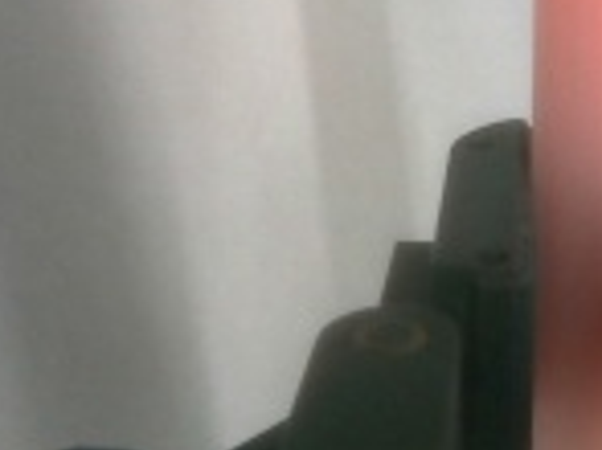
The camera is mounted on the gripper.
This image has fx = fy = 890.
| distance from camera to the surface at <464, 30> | 0.193 metres. |
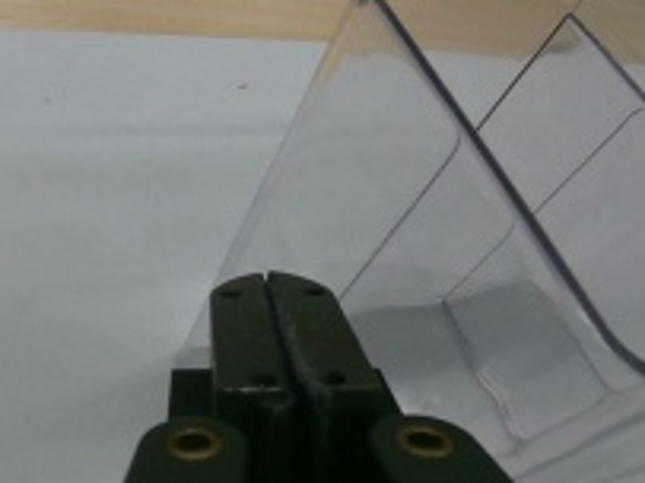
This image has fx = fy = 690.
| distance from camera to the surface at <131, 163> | 0.191 metres. |
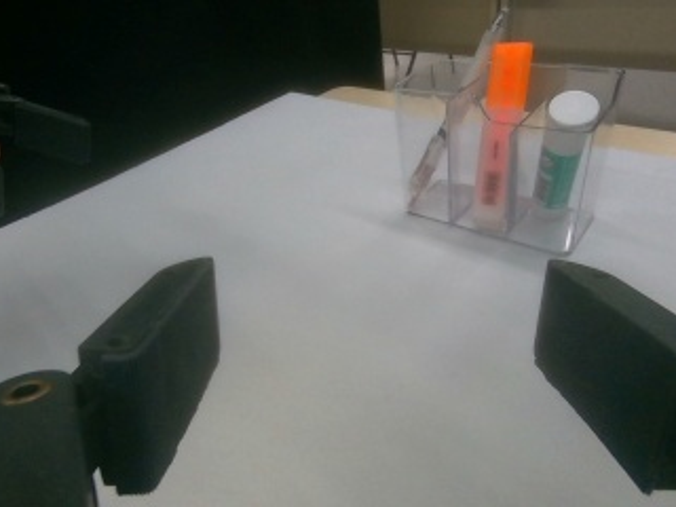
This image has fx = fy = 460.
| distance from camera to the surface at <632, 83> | 1.525 metres. |
